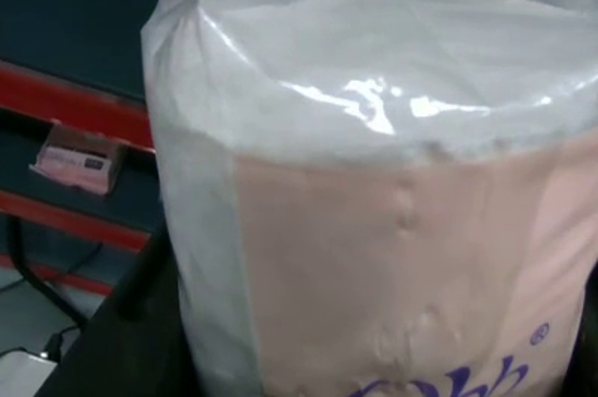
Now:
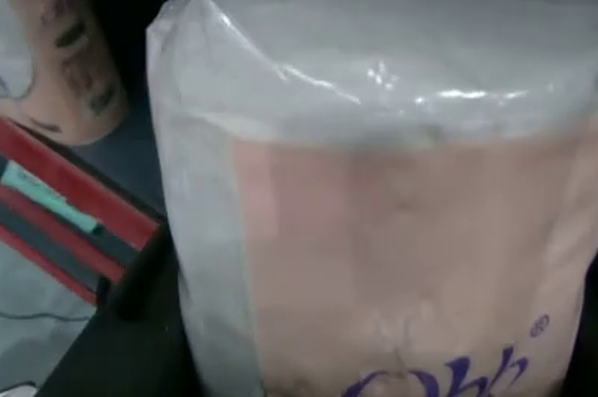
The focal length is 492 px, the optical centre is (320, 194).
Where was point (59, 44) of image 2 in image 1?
out of view
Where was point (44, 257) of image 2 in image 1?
out of view
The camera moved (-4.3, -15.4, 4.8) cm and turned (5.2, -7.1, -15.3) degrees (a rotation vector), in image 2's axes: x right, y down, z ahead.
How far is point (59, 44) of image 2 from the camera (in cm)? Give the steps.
In image 1: out of view, so can't triangulate
Estimated depth ≈ 31.2 cm
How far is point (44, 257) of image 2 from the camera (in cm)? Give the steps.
In image 1: out of view, so can't triangulate
Estimated depth ≈ 119.1 cm
